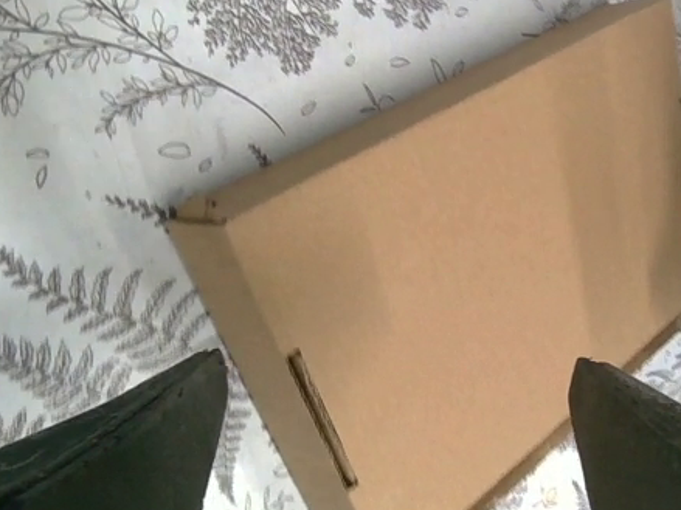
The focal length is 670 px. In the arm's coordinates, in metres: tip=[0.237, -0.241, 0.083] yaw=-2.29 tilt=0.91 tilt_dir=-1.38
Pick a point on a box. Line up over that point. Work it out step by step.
Box: pixel (456, 250)
Going straight down, the gripper lands at: (307, 338)
Gap right in the image ≈ 0.052 m
Gap up in the image ≈ 0.019 m
Image right, in the arm's axes = (cos(yaw), sin(yaw)) = (cos(-2.29), sin(-2.29)) = (-0.659, -0.752)
Image up, in the arm's axes = (-sin(yaw), cos(yaw)) = (0.752, -0.659)
Move = gap right × image right + gap up × image up = 0.052 × (-0.659, -0.752) + 0.019 × (0.752, -0.659) = (-0.020, -0.052) m
Goal = tip + move = (0.237, -0.241) + (-0.020, -0.052) = (0.217, -0.293) m
Distance to move = √((-0.020)² + (-0.052)²) = 0.056 m
Lined up before moving (within 0.02 m)? 0.056 ≥ 0.02, so no
